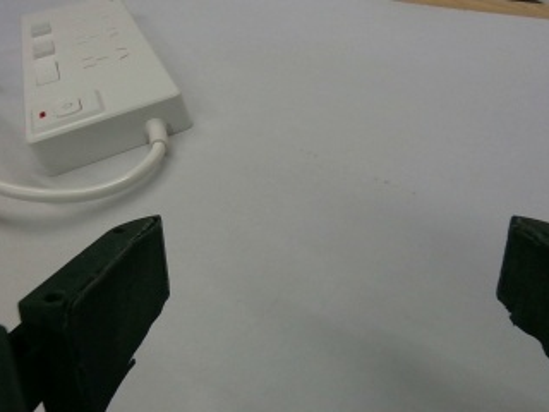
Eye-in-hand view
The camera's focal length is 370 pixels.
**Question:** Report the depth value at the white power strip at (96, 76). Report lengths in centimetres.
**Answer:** 24.3 cm

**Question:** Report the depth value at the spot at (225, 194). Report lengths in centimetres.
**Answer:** 19.3 cm

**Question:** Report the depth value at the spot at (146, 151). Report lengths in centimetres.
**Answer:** 22.5 cm

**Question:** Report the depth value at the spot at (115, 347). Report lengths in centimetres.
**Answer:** 7.2 cm

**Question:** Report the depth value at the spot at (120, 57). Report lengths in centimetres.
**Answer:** 25.8 cm

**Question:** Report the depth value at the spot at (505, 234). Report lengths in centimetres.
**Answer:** 15.7 cm

